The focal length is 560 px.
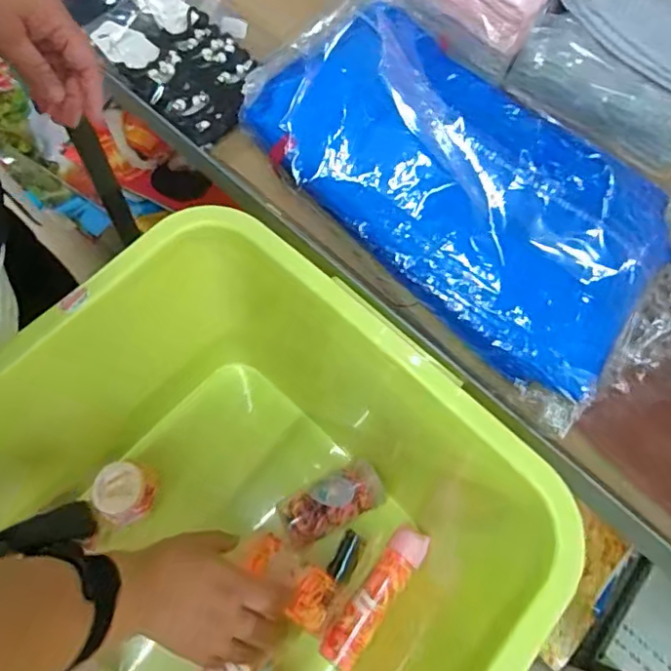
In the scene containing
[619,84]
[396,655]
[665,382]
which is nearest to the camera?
[665,382]

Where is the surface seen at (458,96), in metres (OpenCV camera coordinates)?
(0.111, -0.219, 0.494)

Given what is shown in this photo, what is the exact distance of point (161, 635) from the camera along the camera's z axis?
1.586 feet

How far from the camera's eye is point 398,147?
0.448 metres

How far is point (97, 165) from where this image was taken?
0.726m

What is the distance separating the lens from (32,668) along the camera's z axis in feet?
1.179

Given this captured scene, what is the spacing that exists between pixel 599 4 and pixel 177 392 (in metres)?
0.587

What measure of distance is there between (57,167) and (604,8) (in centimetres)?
98.1

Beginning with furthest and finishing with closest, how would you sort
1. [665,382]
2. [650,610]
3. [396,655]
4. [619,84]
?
[650,610]
[396,655]
[619,84]
[665,382]

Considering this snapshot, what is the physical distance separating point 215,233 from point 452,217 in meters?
0.194

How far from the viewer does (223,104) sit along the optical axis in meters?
0.526

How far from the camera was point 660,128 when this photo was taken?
1.568 feet

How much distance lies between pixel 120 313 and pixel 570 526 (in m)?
0.442

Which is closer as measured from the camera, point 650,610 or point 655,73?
point 655,73

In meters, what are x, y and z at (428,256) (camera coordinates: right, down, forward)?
(0.071, -0.064, 0.434)

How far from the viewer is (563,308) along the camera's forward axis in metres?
0.422

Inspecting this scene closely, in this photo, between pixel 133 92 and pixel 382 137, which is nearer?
pixel 382 137

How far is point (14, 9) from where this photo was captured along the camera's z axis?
341mm

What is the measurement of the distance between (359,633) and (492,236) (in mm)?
411

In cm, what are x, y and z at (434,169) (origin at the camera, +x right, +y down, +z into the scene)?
(7.9, -13.5, 44.3)

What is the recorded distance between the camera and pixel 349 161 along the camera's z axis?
448mm

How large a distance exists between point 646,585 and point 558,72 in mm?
815

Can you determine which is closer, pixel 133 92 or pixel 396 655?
pixel 133 92
